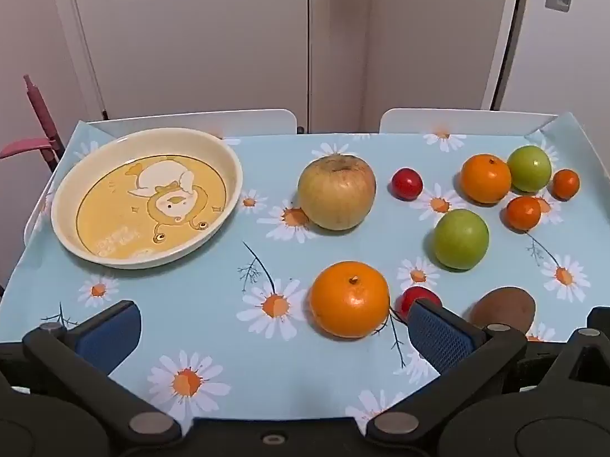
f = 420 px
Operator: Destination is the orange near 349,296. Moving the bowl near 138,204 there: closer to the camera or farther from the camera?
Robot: Closer.
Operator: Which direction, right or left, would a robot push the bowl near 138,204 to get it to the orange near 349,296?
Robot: Right.
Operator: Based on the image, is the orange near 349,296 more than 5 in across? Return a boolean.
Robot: False
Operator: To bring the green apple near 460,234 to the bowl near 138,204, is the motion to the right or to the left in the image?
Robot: Left.
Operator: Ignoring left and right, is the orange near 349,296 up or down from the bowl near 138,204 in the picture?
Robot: Down.
